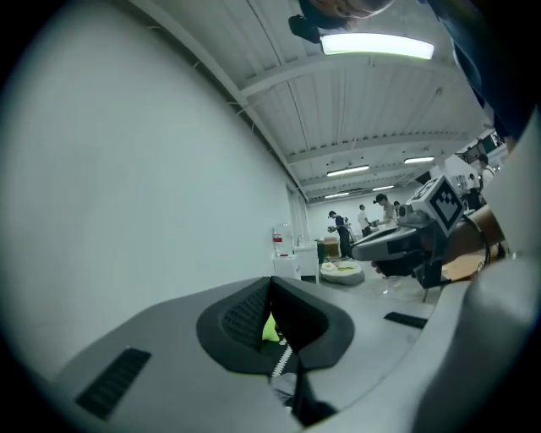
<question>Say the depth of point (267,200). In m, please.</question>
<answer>The range from the camera to point (267,200) is 1.96 m.</answer>
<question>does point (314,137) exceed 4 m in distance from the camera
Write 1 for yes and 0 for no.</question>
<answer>0</answer>
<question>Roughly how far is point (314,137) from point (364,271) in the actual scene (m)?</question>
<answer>As the crow flies, point (314,137) to point (364,271) is 3.44 m.</answer>
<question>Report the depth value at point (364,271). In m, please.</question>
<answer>Point (364,271) sits 2.62 m from the camera.</answer>
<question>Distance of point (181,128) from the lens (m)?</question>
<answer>The camera is separated from point (181,128) by 0.67 m.</answer>
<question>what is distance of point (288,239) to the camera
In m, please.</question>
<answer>Point (288,239) sits 1.78 m from the camera.</answer>
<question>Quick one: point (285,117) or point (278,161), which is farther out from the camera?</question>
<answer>Checking point (278,161) against point (285,117), the farther from the camera turns out to be point (278,161).</answer>
